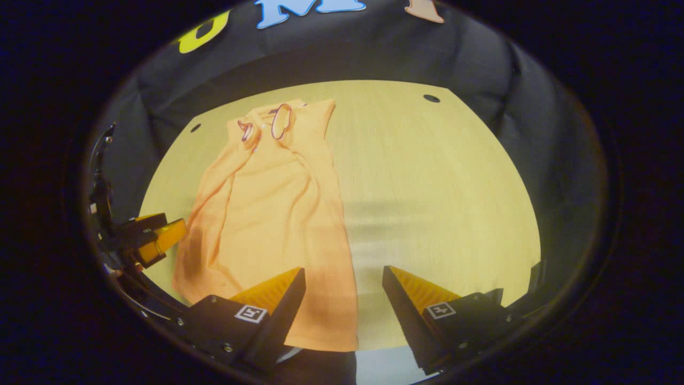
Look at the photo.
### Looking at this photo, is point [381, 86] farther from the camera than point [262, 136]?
Yes

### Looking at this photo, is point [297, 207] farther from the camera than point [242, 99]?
No

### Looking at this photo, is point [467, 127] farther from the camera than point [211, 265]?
Yes

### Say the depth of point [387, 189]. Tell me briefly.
The range from the camera to point [387, 189] is 24.8 cm.

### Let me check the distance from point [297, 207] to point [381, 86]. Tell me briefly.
From point [297, 207] to point [381, 86] it is 52.4 cm.

